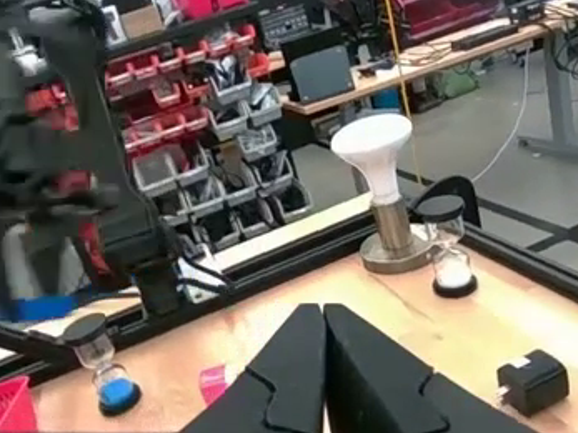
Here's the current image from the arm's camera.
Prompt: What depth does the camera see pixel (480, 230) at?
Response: around 26.0 inches

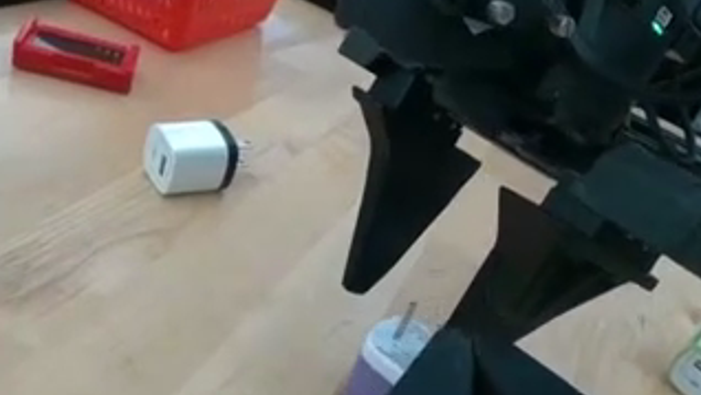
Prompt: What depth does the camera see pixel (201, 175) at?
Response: around 13.5 inches

